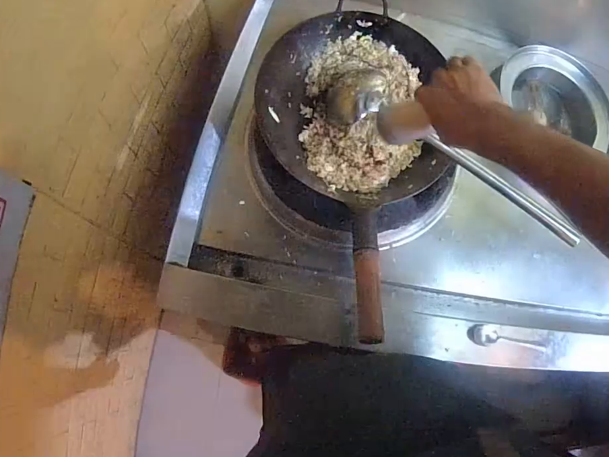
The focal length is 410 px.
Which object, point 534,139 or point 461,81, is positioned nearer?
point 534,139

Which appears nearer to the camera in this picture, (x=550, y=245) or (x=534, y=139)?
(x=534, y=139)

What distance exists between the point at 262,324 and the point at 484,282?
1.298 ft

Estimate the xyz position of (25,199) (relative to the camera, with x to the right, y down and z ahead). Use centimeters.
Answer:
(-46.3, -4.4, 55.5)

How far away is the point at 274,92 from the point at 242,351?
65.1 centimetres

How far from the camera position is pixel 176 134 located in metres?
1.132

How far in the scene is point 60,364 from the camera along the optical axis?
0.705 meters

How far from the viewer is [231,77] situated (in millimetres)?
744

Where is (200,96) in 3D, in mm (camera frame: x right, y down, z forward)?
(-328, -401, 1182)

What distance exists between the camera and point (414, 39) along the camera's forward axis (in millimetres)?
669

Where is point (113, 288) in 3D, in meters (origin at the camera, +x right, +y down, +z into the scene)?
(-0.471, 0.146, 0.915)

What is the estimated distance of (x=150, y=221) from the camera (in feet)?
3.518

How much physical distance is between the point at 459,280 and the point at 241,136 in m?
0.475

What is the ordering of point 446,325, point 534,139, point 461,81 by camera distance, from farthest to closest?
point 446,325
point 461,81
point 534,139

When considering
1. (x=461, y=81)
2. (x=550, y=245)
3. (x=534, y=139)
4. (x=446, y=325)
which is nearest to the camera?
(x=534, y=139)

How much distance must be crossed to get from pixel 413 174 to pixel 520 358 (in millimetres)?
373

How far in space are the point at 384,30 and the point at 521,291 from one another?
21.62 inches

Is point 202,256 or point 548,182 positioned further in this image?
point 202,256

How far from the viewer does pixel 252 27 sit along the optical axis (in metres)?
0.778

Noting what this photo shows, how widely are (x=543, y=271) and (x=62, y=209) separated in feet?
3.026

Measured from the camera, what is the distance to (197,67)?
1123mm

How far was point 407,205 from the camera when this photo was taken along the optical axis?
0.647 metres

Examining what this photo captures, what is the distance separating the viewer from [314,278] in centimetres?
67.7
